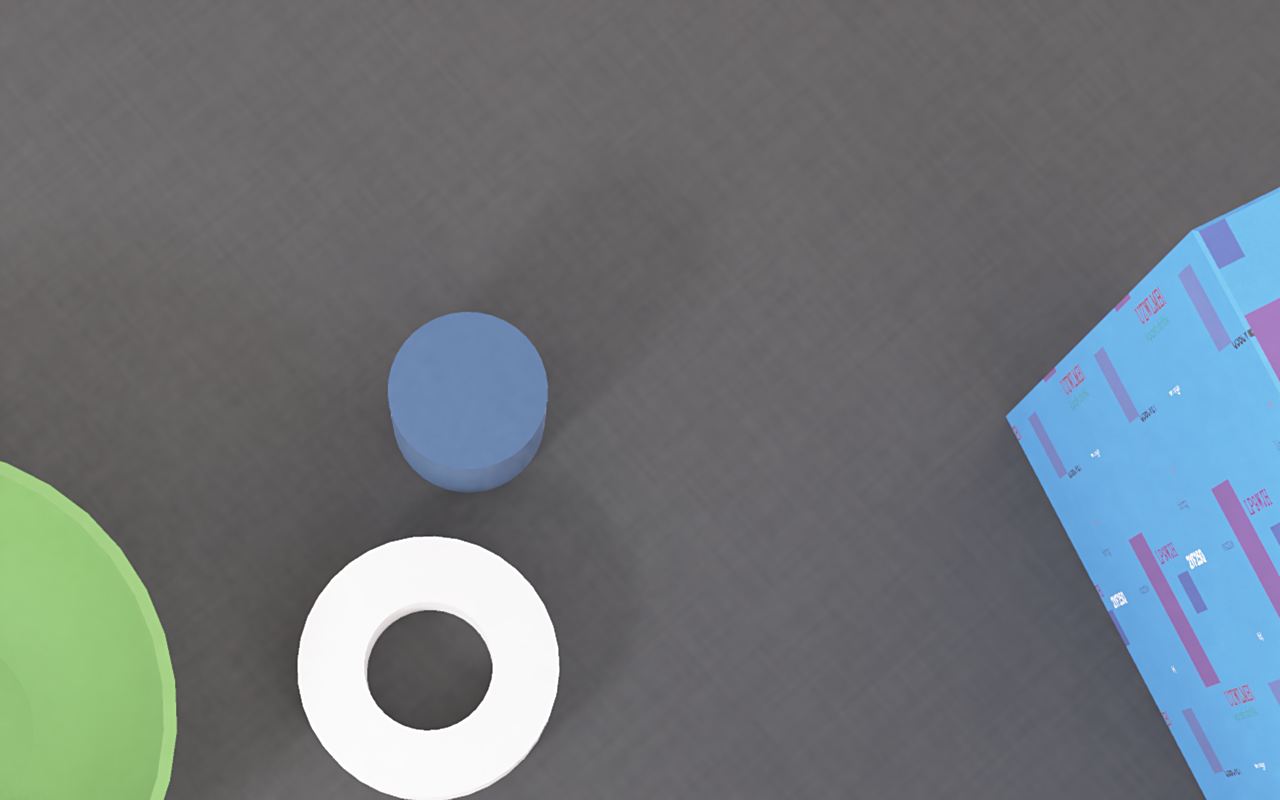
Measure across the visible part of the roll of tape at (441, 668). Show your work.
Actual span ≈ 6.4 cm
Opposite edges: (298, 668), (558, 668)
Span in pixels = 558 - 298 = 260 px
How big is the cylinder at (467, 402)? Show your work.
Actual span ≈ 3.8 cm
Opposite edges: (389, 402), (546, 402)
Span in pixels = 546 - 389 = 157 px
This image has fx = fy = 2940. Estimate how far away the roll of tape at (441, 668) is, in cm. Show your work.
Distance from the camera = focal length * actual span / span in pixels = 2940 * 6.4 / 260 = 72.4 cm
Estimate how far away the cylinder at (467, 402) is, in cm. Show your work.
Distance from the camera = focal length * actual span / span in pixels = 2940 * 3.8 / 157 = 71.2 cm
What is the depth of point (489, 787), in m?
0.741
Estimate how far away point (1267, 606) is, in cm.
62.6
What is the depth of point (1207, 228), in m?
0.562
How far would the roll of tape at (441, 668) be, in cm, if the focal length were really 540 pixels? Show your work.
Distance from the camera = focal length * actual span / span in pixels = 540 * 6.4 / 260 = 13.3 cm
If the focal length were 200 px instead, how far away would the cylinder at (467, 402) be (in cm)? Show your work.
Distance from the camera = focal length * actual span / span in pixels = 200 * 3.8 / 157 = 4.8 cm
